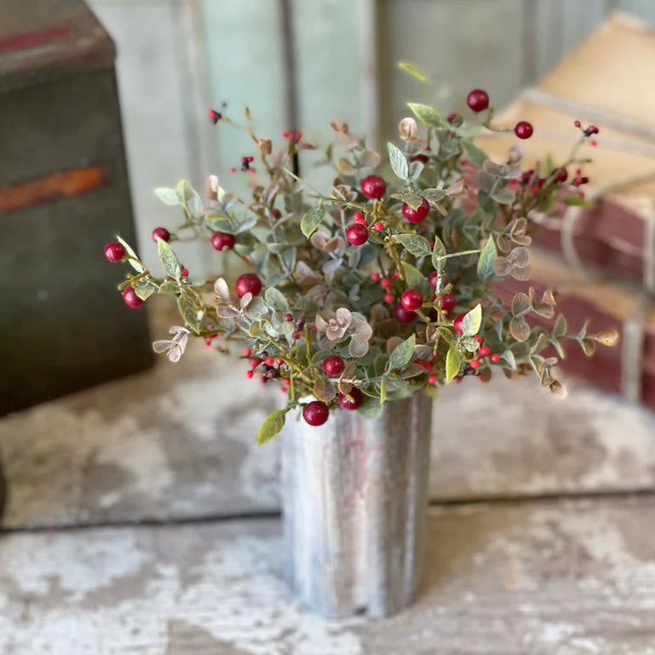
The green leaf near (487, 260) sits 82.5 cm from the camera.
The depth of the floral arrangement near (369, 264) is 91.7 cm.
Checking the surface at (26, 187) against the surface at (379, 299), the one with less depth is the surface at (379, 299).
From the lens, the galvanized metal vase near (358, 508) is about 90.5 cm away.
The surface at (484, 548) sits 100.0 cm from the camera.
